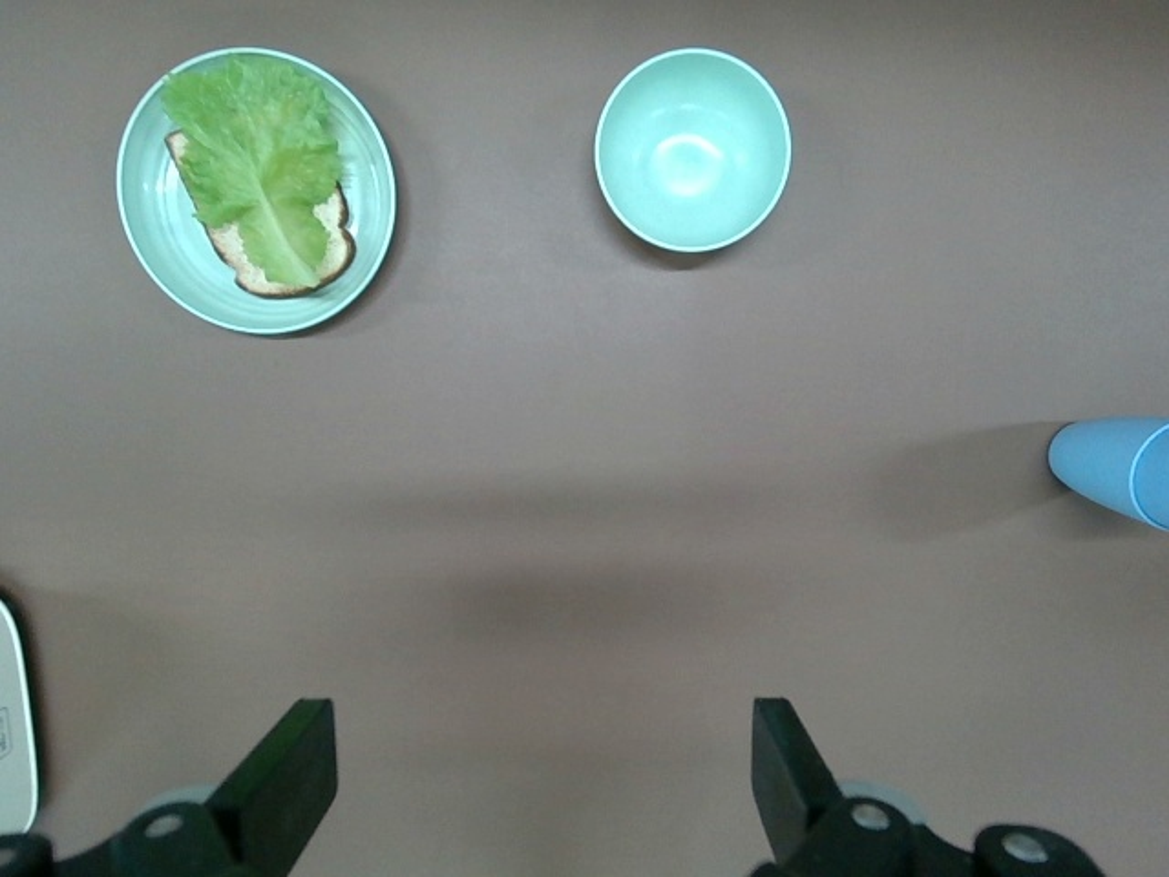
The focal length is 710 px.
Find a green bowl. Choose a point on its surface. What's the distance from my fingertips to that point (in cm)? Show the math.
Where the fingertips would meet: at (545, 714), depth ≈ 16.4 cm
Green bowl: at (691, 132), depth ≈ 51.8 cm
Forward = object depth − fingertip depth = 51.8 − 16.4 = 35.4 cm
Right of the fingertips ≈ 8.4 cm
Down from the fingertips ≈ -29.3 cm
Total distance = √(forward² + right² + down²) = √(35.4² + 8.4² + (-29.3)²) = 46.7 cm
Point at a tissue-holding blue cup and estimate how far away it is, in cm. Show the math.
Location: (1109, 457)
Edge pixels: (1108, 419), (1108, 507)
Size in pixels = 507 − 419 = 88 px
Real size ≈ 6.6 cm
Distance = focal length × real size ÷ size in pixels = 710 × 6.6 ÷ 88 = 53.2 cm
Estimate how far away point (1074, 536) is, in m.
0.582
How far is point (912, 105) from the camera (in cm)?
53.0
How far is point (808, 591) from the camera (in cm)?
58.4
